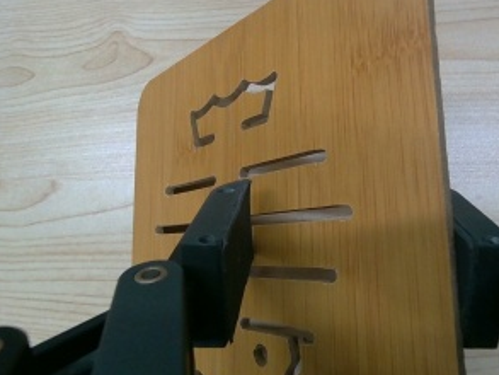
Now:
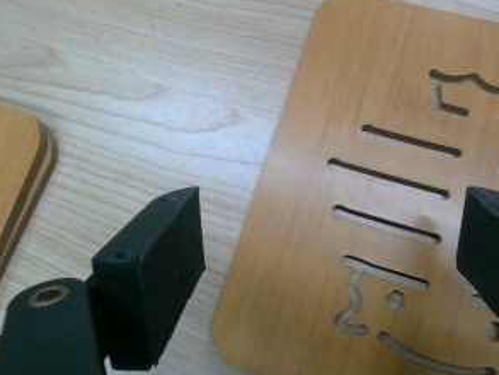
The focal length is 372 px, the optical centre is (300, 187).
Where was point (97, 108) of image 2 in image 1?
out of view
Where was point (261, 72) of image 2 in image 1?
[62, 146]
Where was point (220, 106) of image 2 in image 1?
[41, 181]
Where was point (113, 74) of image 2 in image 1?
out of view
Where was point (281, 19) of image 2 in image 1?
[66, 100]
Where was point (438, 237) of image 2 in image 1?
hidden
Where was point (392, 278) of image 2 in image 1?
hidden
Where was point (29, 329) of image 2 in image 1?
on the gripper
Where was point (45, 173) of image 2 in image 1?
out of view
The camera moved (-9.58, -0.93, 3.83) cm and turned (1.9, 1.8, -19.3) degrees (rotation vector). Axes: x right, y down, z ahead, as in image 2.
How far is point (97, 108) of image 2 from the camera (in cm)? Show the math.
Same point in image 1: out of view, so can't triangulate
Estimated depth ≈ 14.3 cm
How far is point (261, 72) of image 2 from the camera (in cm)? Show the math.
Same point in image 1: (62, 146)
Lens distortion: small
With the camera's turn undone = (62, 146) rotated by (-1.9, -1.8, 19.3) degrees = (73, 78)
Parallax in x = 73 - 261 = -188 px
Pixels from centre = 73 - 300 = -227 px
Depth = (focal length × move right - pixels from centre × move ahead) / parallax = (372 × (-9.58) - (-227) × 3.83) / (-188) = (-3563.76 - (-869.41)) / (-188) = -2694.35 / (-188) = 14.3 cm
